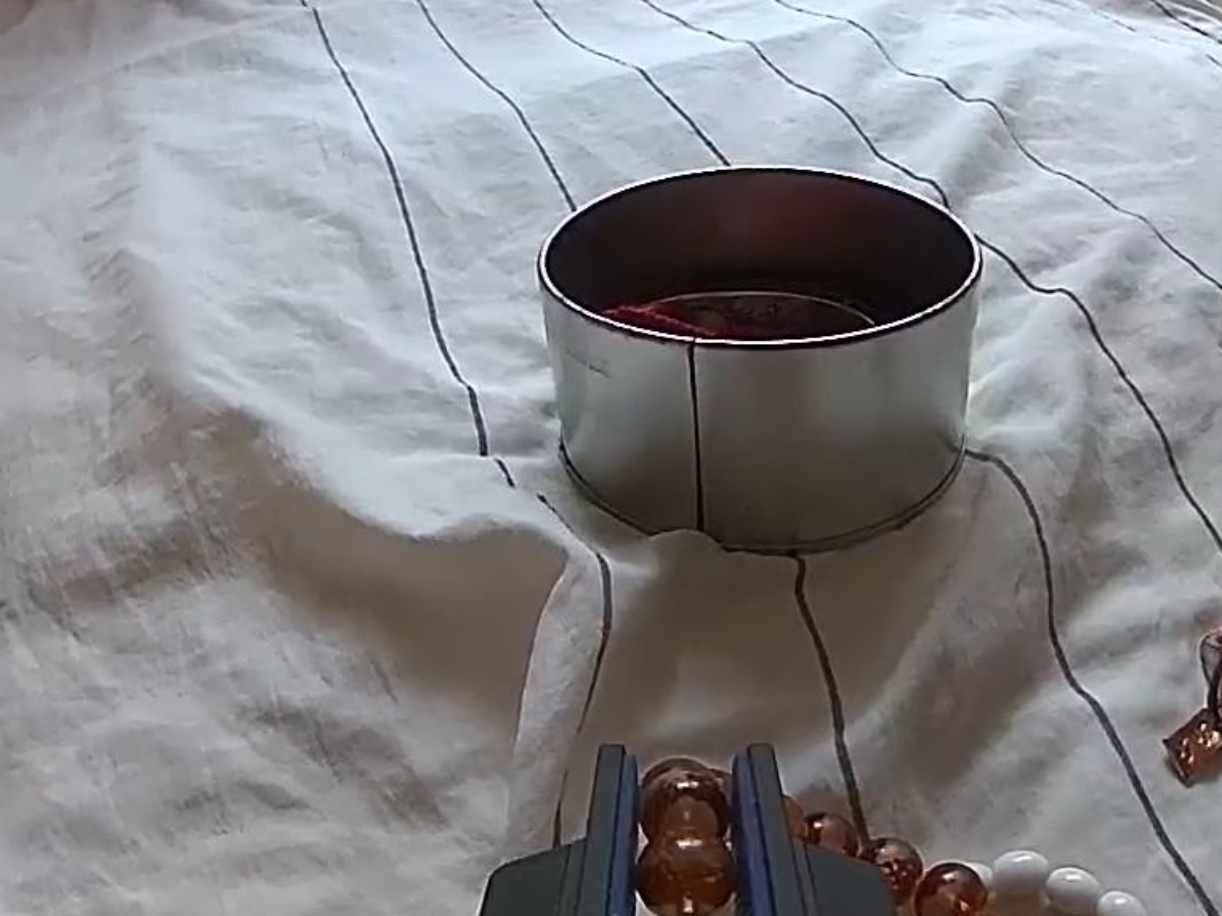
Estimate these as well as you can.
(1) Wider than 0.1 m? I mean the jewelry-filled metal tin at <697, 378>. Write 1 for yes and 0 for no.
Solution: 0
